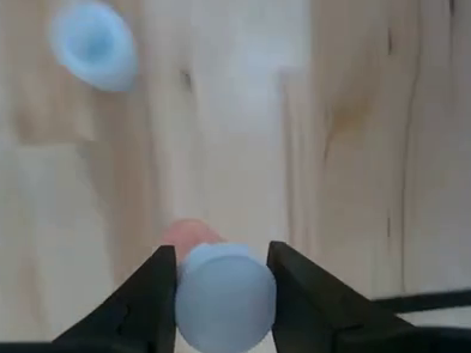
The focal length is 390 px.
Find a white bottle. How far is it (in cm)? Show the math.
Pixel: (90, 34)
Endpoints: (71, 72), (123, 20)
Size in the image = sqrt((123 - 71)^2 + (72 - 20)^2) = 74 px
True size: about 3.1 cm
Distance = focal length * true size / size in the image = 390 * 3.1 / 74 = 16.3 cm
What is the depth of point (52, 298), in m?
0.24
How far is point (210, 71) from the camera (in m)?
0.22
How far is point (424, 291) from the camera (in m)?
0.25
